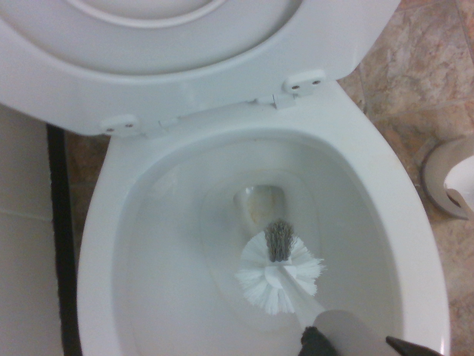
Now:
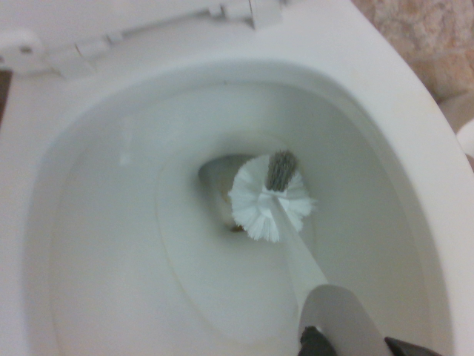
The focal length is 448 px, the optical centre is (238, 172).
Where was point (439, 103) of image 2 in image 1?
[440, 146]
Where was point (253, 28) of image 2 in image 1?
[276, 108]
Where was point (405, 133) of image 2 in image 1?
[376, 183]
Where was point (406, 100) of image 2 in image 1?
[378, 160]
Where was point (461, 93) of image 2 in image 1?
[459, 138]
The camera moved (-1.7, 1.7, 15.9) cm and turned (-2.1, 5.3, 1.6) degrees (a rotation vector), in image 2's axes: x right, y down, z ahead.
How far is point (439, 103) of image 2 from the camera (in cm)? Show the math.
Same point in image 1: (440, 146)
Lens distortion: small
Corrected for the turn = (440, 146) rotated by (2.1, -5.3, -1.6) degrees = (392, 126)
Shift in x = 392 − 439 = -47 px
Pixels from centre = 392 − 238 = 154 px
Depth = (focal length × move right − pixels from centre × move ahead) ÷ shift = (448 × (-1.7) − 154 × 15.9) ÷ (-47) = (-761.6 − 2448.6) ÷ (-47) = -3210.2 ÷ (-47) = 68.3 cm
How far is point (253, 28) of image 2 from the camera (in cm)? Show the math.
Same point in image 1: (276, 108)
Lens distortion: small
Corrected for the turn = (276, 108) rotated by (2.1, -5.3, -1.6) degrees = (233, 91)
Shift in y = 91 − 28 = 63 px
Pixels from centre = 91 − 172 = -81 px
Depth = (focal length × move down − pixels from centre × move ahead) ÷ shift = (448 × 1.7 − (-81) × 15.9) ÷ 63 = (761.6 − (-1287.9)) ÷ 63 = 2049.5 ÷ 63 = 32.5 cm
